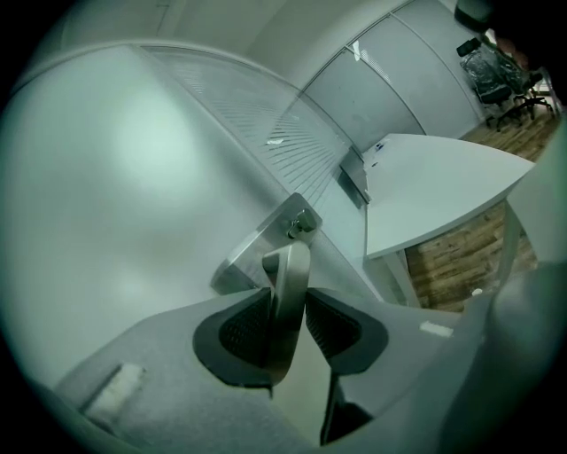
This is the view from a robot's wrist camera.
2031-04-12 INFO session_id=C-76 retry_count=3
which is nearer, point <199, 144> or point <309, 218>
Point <309, 218>.
Is the point seen at <266, 232> less than 30 centimetres away from where the picture was taken? (yes/no)
Yes.
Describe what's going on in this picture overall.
A gripper with two dark finger pads is closed around a metal handle on a pale, glossy door or panel. Behind it is an office-like room with a white table, a dark office chair and a wood-look floor. The view is through a fisheye lens, with dark corners and a greenish tint.
Is the handle seen at <291, 266> at less than 20 centimetres from the camera? (yes/no)
Yes.
Tell me how far into the scene point <274, 111> sits, measured from the camera. Roughly is fine. Say it as you would aloud.
Forty-nine centimetres.
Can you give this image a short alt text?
A gripper holds a metal handle on a pale panel in a room with a white table and an office chair.
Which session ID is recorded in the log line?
The session ID recorded is C-76.
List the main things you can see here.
gripper, metal handle, pale panel, white table, office chair, wood-look floor
